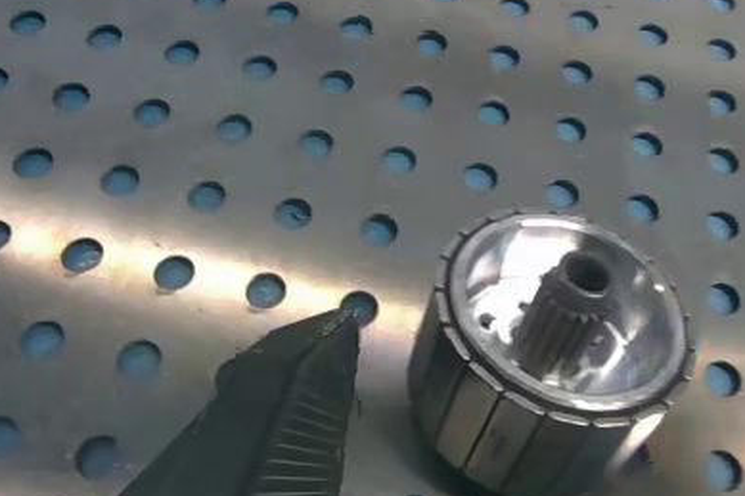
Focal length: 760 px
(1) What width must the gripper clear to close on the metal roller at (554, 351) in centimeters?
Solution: 3.2
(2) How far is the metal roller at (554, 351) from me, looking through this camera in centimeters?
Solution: 9.4
